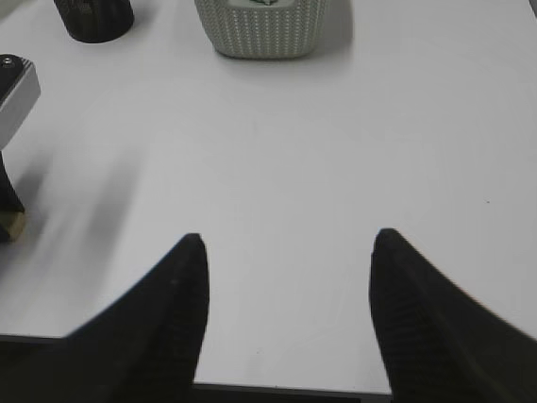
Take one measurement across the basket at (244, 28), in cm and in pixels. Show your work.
Real size ≈ 12.9 cm
Opposite edges: (197, 10), (326, 10)
Size in pixels = 326 − 197 = 129 px
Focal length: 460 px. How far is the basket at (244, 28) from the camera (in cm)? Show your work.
Depth = focal length × real size ÷ size in pixels = 460 × 12.9 ÷ 129 = 46.0 cm
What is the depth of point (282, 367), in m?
0.32
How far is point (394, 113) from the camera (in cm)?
46.1
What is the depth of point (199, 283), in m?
0.11
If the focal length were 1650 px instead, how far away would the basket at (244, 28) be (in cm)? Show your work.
Depth = focal length × real size ÷ size in pixels = 1650 × 12.9 ÷ 129 = 165.0 cm
